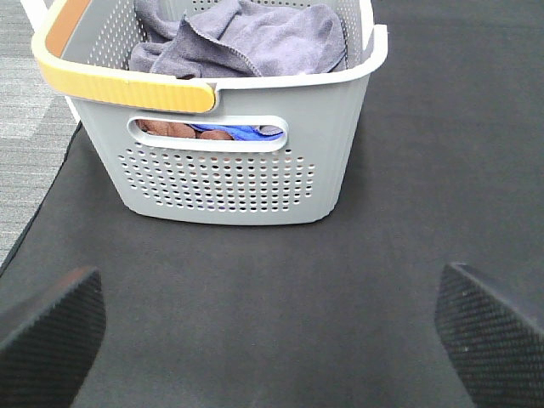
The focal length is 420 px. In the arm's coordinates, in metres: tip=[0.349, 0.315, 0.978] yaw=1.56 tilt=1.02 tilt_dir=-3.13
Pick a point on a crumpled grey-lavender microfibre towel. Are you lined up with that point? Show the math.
Crumpled grey-lavender microfibre towel: pixel (255, 38)
Going straight down, the gripper lands: below the image
Error right in the image ≈ -0.018 m
Error up in the image ≈ 0.406 m
Image right, in the arm's axes = (cos(yaw), sin(yaw)) = (cos(1.56), sin(1.56)) = (0.011, 1.000)
Image up, in the arm's axes = (-sin(yaw), cos(yaw)) = (-1.000, 0.011)
Move = error right × image right + error up × image up = -0.018 × (0.011, 1.000) + 0.406 × (-1.000, 0.011) = (-0.406, -0.014) m
Goal = tip + move = (0.349, 0.315) + (-0.406, -0.014) = (-0.057, 0.301) m
Distance to move = √((-0.406)² + (-0.014)²) = 0.406 m
Lined up (within 0.02 m)? 0.406 ≥ 0.02, so no
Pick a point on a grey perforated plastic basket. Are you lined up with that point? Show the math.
Grey perforated plastic basket: pixel (229, 183)
Going straight down, the gripper lands: below the image
Error right in the image ≈ -0.036 m
Error up in the image ≈ 0.178 m
Image right, in the arm's axes = (cos(yaw), sin(yaw)) = (cos(1.56), sin(1.56)) = (0.011, 1.000)
Image up, in the arm's axes = (-sin(yaw), cos(yaw)) = (-1.000, 0.011)
Move = error right × image right + error up × image up = -0.036 × (0.011, 1.000) + 0.178 × (-1.000, 0.011) = (-0.178, -0.034) m
Goal = tip + move = (0.349, 0.315) + (-0.178, -0.034) = (0.171, 0.281) m
Distance to move = √((-0.178)² + (-0.034)²) = 0.181 m
Lined up (within 0.02 m)? 0.181 ≥ 0.02, so no
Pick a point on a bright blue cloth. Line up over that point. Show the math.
Bright blue cloth: pixel (242, 132)
Going straight down, the gripper lands: below the image
Error right in the image ≈ -0.029 m
Error up in the image ≈ 0.259 m
Image right, in the arm's axes = (cos(yaw), sin(yaw)) = (cos(1.56), sin(1.56)) = (0.011, 1.000)
Image up, in the arm's axes = (-sin(yaw), cos(yaw)) = (-1.000, 0.011)
Move = error right × image right + error up × image up = -0.029 × (0.011, 1.000) + 0.259 × (-1.000, 0.011) = (-0.259, -0.026) m
Goal = tip + move = (0.349, 0.315) + (-0.259, -0.026) = (0.090, 0.289) m
Distance to move = √((-0.259)² + (-0.026)²) = 0.260 m
Lined up before moving (within 0.02 m)? 0.260 ≥ 0.02, so no
